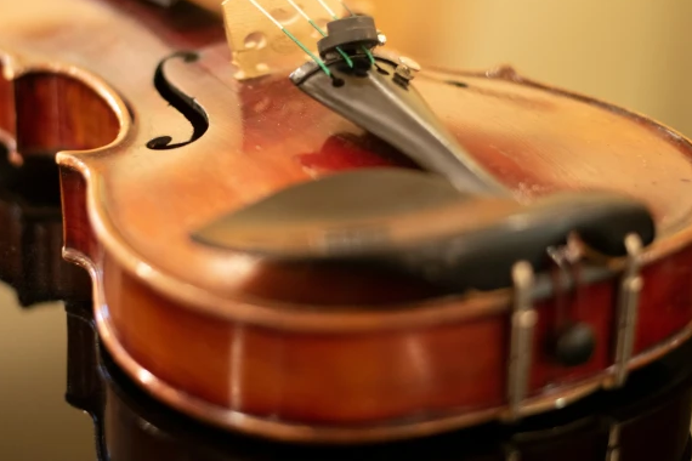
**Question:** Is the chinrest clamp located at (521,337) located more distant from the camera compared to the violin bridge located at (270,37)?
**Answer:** No.

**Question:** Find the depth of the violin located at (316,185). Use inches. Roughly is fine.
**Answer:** About 19in.

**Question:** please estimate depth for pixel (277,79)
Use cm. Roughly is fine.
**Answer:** About 63cm.

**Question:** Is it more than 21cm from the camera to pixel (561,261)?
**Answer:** Yes.

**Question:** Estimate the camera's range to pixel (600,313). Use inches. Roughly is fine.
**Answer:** About 19in.

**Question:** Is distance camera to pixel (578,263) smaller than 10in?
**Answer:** No.

